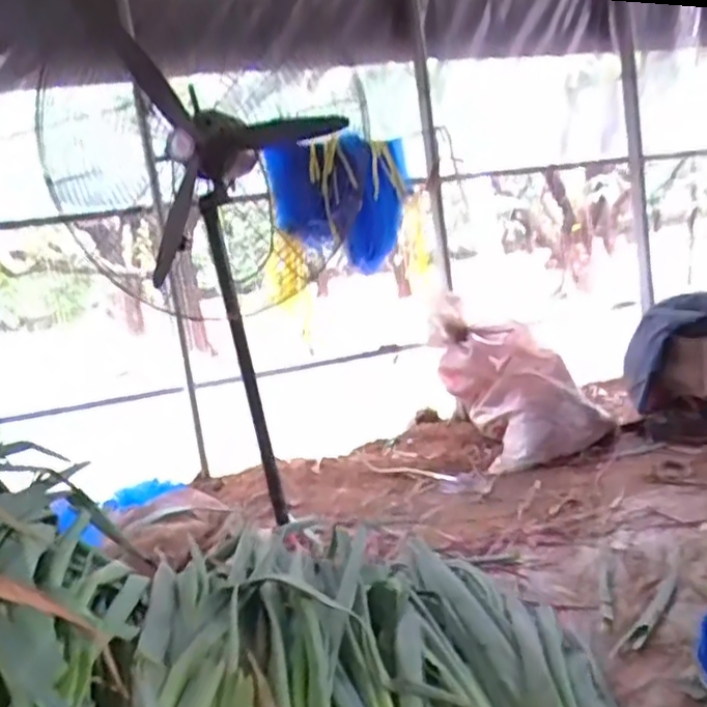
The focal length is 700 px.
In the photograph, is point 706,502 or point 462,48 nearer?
point 706,502

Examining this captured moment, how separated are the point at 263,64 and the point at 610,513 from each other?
6.158 ft

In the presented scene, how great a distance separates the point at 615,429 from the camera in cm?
265.2

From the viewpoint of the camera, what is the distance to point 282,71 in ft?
8.53

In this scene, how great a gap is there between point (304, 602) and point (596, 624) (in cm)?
82.1

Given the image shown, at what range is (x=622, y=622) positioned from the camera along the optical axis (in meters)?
1.42

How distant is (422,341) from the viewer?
8.920 feet

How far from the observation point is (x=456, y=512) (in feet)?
6.96

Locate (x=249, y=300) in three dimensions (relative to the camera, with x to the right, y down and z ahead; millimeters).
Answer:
(-404, -207, 2729)

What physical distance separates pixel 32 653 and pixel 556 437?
2099mm

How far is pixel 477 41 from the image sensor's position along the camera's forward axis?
255.7 cm

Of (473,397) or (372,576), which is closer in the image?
(372,576)

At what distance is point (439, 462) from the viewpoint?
8.231 ft

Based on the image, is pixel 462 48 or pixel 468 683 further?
pixel 462 48

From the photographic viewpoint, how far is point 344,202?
2397 mm

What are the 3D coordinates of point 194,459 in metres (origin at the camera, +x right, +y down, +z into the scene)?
(-0.577, 0.386, 2.556)

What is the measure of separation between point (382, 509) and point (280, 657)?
4.406ft

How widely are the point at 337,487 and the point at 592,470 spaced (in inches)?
32.95

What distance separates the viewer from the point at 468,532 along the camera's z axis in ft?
6.07

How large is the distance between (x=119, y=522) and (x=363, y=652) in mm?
1370

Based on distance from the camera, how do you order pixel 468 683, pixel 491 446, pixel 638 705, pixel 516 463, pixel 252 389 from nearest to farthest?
pixel 468 683, pixel 638 705, pixel 252 389, pixel 516 463, pixel 491 446

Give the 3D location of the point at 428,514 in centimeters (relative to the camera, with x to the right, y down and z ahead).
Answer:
(22.9, 49.1, 214.6)

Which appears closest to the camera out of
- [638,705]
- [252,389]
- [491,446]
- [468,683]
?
[468,683]
